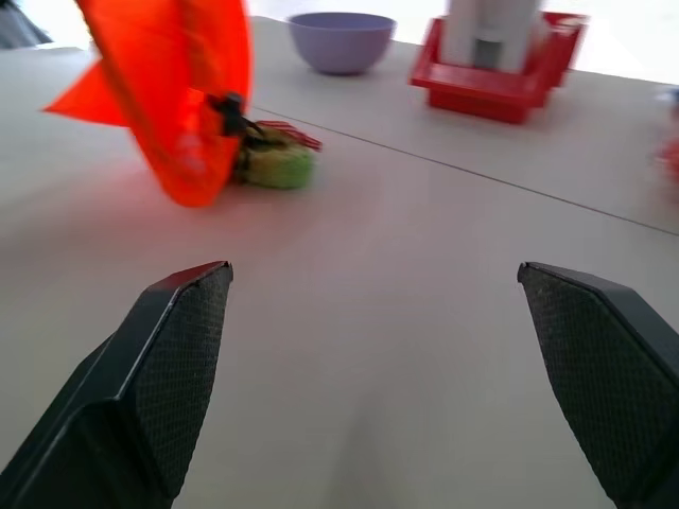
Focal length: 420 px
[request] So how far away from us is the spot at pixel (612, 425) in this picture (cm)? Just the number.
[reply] 7
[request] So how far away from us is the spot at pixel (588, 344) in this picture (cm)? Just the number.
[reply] 7
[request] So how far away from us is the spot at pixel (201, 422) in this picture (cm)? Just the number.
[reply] 8
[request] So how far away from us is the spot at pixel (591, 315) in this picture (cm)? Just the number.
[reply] 7
